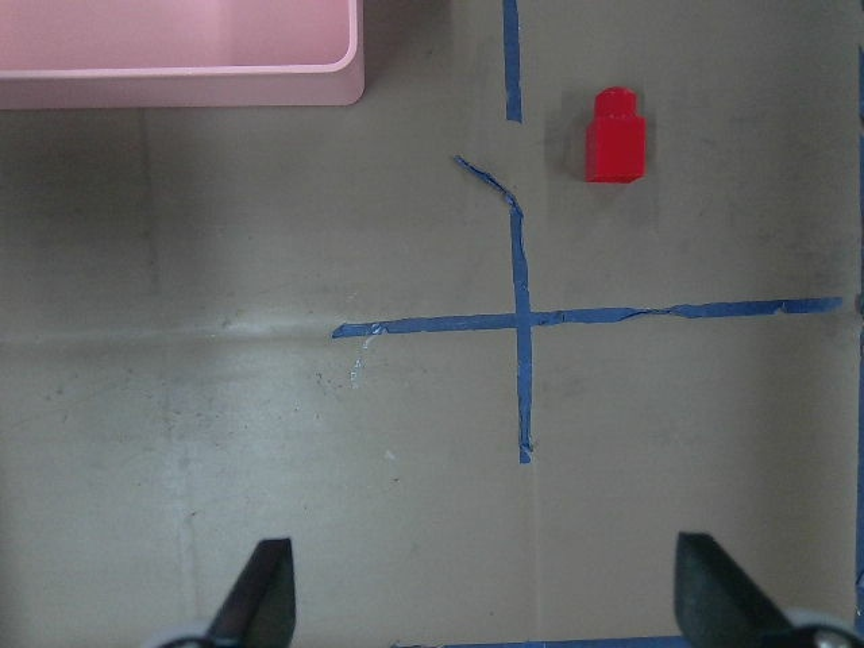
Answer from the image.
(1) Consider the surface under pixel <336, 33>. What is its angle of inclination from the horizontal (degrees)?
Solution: 1
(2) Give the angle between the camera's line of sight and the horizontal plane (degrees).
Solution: 85
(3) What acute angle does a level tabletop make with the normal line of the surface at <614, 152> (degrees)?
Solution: 90
